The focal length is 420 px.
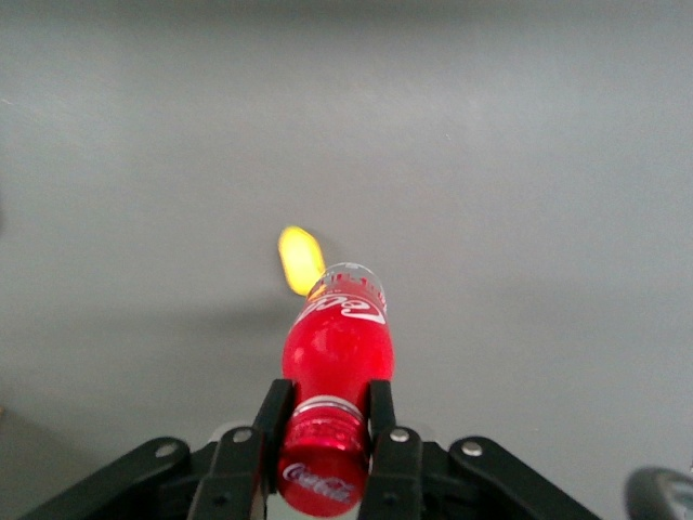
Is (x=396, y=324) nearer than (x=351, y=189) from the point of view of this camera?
No

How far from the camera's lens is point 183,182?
0.513 m

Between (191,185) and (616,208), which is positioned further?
(616,208)

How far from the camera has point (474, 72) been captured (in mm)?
509

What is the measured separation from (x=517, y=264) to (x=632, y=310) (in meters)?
0.185

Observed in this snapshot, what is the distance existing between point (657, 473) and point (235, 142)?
2.545ft

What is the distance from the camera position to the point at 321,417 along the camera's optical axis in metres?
0.118

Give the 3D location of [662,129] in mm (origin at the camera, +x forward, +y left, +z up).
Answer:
(535, -402, 170)

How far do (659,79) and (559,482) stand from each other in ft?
1.893

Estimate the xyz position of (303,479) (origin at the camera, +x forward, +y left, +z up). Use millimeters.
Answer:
(113, 13, -60)

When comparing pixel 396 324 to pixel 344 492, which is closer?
pixel 344 492

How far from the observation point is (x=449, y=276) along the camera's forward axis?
21.82 inches

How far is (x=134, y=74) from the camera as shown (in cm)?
48.8

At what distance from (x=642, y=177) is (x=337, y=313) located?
55.4cm

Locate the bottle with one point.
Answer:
(334, 374)

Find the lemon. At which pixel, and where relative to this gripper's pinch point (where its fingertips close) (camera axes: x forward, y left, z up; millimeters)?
[300,260], offset (334, 50, 53)

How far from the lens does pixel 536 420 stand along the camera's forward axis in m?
0.600

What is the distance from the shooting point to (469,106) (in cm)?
51.6

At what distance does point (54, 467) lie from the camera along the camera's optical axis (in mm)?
573
